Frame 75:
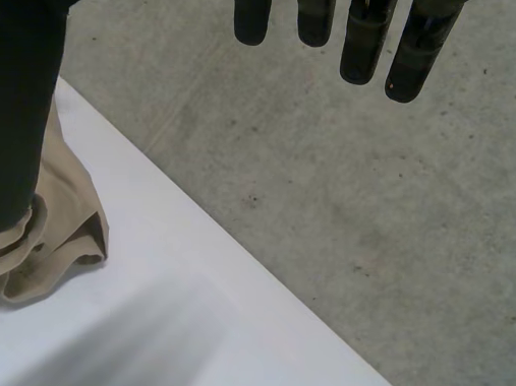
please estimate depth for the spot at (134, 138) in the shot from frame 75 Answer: ~28.7 in
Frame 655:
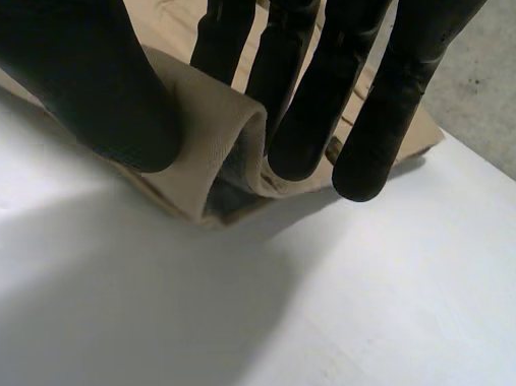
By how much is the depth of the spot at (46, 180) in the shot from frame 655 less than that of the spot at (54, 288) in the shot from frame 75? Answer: 8.0 in
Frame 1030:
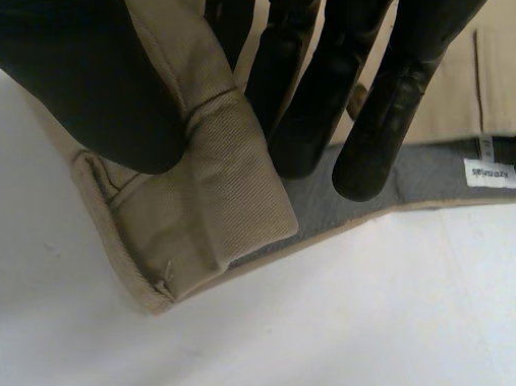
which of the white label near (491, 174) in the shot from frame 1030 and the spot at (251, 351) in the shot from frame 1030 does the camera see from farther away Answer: The white label near (491, 174) in the shot from frame 1030
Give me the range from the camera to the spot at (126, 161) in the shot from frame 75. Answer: ~26.0 in
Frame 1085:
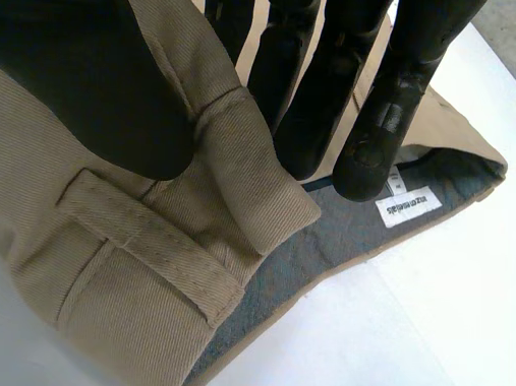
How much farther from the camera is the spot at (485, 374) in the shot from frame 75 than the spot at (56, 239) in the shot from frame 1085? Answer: 20.7 in
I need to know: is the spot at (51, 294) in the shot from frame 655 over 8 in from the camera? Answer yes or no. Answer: No
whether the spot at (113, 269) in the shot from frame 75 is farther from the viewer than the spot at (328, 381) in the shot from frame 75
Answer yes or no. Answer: No
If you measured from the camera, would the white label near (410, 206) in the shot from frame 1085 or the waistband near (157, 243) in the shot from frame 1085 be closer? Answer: The waistband
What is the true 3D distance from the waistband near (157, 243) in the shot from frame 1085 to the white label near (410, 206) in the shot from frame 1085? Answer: ~7.8 in
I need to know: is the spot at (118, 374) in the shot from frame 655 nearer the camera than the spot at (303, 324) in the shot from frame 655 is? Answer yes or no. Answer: Yes
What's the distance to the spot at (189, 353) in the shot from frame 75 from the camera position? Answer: ~15.4 in
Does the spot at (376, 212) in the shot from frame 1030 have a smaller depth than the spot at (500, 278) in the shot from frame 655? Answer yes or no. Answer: Yes
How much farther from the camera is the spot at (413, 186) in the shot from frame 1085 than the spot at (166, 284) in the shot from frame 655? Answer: 5.6 in
